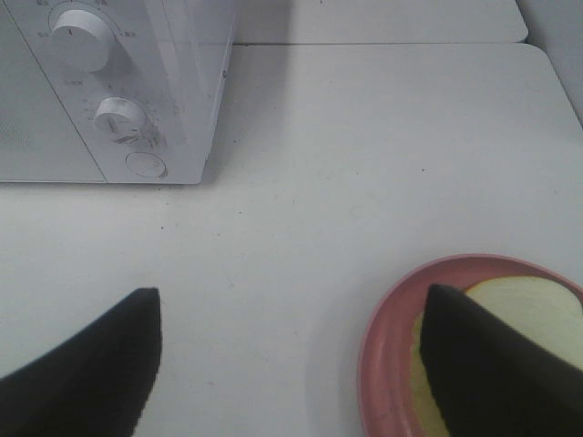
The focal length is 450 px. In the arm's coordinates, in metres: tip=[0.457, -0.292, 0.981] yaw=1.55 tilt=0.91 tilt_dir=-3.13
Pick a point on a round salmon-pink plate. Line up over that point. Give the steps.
Round salmon-pink plate: at (383, 350)
Going straight down, the gripper lands at: (293, 421)
Offset right in the image ≈ 0.068 m
Offset up in the image ≈ 0.047 m
Image right, in the arm's axes = (cos(yaw), sin(yaw)) = (cos(1.55), sin(1.55)) = (0.021, 1.000)
Image up, in the arm's axes = (-sin(yaw), cos(yaw)) = (-1.000, 0.021)
Move = offset right × image right + offset up × image up = 0.068 × (0.021, 1.000) + 0.047 × (-1.000, 0.021) = (-0.046, 0.069) m
Target = tip + move = (0.457, -0.292) + (-0.046, 0.069) = (0.411, -0.223) m
Length of the move = √((-0.046)² + 0.069²) = 0.083 m
Lined up before moving (within 0.02 m)? 0.083 ≥ 0.02, so no
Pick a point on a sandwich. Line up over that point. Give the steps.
Sandwich: at (536, 307)
Going straight down, the gripper lands at: (293, 421)
Offset right in the image ≈ 0.174 m
Offset up in the image ≈ 0.069 m
Image right, in the arm's axes = (cos(yaw), sin(yaw)) = (cos(1.55), sin(1.55)) = (0.021, 1.000)
Image up, in the arm's axes = (-sin(yaw), cos(yaw)) = (-1.000, 0.021)
Move = offset right × image right + offset up × image up = 0.174 × (0.021, 1.000) + 0.069 × (-1.000, 0.021) = (-0.065, 0.175) m
Target = tip + move = (0.457, -0.292) + (-0.065, 0.175) = (0.392, -0.117) m
Length of the move = √((-0.065)² + 0.175²) = 0.187 m
Lined up before moving (within 0.02 m)? 0.187 ≥ 0.02, so no
